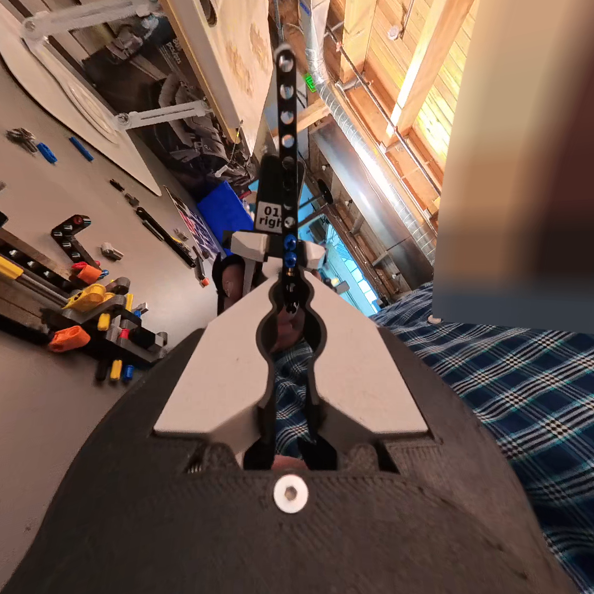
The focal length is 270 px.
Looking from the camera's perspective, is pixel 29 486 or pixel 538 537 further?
pixel 29 486

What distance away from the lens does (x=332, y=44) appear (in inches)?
166.30

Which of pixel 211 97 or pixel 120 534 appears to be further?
pixel 211 97

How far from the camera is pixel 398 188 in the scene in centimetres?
395.5

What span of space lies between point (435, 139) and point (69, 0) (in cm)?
516.0

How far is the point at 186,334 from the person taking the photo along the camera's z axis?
267 millimetres

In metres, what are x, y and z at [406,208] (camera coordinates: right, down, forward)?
(1.546, -1.238, 3.949)

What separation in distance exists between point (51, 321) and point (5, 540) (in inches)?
3.31

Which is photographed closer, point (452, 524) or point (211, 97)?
point (452, 524)

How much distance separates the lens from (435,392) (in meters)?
0.072

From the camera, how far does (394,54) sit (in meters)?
3.703

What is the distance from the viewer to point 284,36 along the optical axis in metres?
4.715

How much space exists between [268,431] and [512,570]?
0.177ft

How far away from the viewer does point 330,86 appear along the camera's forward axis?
165.69 inches

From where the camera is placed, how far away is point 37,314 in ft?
0.409

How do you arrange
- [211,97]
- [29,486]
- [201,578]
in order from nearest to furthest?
1. [201,578]
2. [29,486]
3. [211,97]

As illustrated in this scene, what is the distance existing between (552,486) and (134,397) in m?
0.198

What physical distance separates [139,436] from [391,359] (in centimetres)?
6.9

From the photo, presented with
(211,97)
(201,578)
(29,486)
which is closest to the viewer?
(201,578)

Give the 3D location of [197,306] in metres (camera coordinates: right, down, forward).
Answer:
(-0.122, 0.013, 0.332)

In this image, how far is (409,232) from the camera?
445.8cm

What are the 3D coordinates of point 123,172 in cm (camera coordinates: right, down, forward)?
(-23.0, -16.4, 36.5)

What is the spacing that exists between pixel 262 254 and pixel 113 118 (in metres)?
0.447
